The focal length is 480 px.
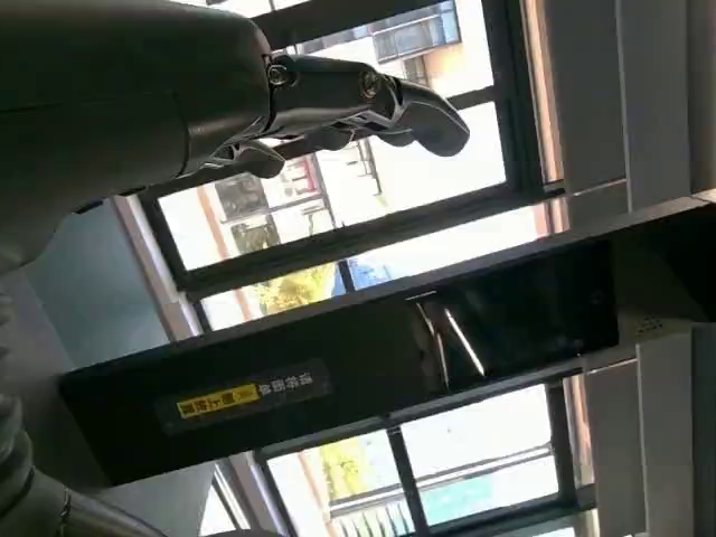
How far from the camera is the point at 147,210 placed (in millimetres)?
2038

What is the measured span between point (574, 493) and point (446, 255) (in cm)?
147.5

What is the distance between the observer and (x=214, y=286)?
2.148 meters

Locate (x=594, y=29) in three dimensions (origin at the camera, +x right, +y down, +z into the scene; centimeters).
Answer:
(84.2, -85.3, 173.0)

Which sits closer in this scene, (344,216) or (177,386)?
(177,386)

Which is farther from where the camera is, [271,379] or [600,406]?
[600,406]

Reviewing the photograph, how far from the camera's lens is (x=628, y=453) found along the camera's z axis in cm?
234.3

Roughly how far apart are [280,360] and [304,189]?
1.687 m

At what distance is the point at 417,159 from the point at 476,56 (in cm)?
45.4

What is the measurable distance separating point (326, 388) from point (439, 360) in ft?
0.375

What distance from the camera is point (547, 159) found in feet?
6.735

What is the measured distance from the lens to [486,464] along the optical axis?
8.204ft

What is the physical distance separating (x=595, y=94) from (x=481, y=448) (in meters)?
1.736

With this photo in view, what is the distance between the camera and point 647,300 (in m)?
0.460

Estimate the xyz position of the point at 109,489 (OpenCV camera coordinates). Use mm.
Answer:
(-264, 234, 492)

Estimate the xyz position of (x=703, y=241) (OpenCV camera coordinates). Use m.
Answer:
(0.314, -0.025, 0.446)

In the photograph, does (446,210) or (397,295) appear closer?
(397,295)

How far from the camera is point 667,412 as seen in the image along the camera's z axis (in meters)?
2.163

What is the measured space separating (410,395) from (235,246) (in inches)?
70.19

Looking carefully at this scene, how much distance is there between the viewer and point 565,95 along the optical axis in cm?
180.3

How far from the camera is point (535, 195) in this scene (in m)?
2.076
